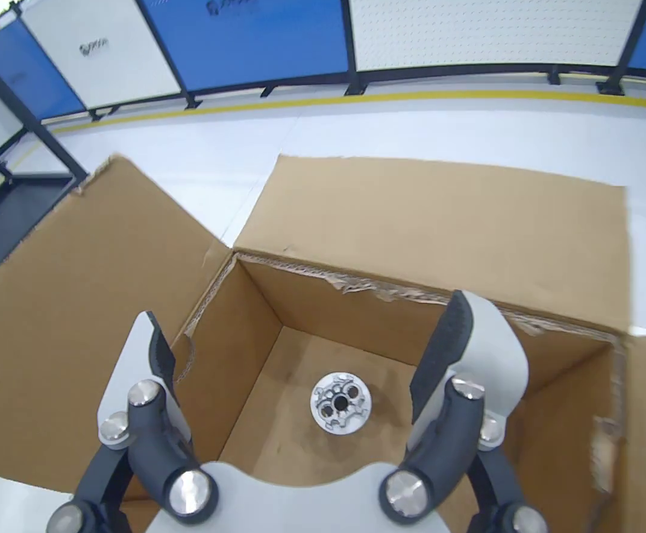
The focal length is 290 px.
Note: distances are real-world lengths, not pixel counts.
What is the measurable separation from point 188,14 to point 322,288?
104.81 inches

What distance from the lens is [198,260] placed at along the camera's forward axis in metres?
0.261

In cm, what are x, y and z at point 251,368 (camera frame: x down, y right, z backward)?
(12.7, -8.8, -34.3)

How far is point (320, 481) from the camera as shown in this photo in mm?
284

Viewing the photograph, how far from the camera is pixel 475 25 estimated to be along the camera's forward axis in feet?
5.494

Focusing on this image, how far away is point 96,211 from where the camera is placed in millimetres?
204

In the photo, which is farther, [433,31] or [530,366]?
[433,31]

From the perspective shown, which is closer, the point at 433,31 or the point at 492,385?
the point at 492,385

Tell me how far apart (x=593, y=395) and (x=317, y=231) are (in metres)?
0.230

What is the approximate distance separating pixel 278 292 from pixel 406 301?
140 millimetres

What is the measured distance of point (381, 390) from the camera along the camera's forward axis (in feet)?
1.062

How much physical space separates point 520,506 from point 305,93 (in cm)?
259.6

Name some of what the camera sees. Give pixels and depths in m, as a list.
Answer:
- round metal disc (340,409): 0.279 m

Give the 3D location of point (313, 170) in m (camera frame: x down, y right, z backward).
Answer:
(-0.095, -0.012, -0.305)

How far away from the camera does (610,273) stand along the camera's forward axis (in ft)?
0.628

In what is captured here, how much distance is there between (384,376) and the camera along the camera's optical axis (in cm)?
33.2

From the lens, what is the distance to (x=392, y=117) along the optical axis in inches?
73.60

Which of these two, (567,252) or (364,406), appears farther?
(364,406)
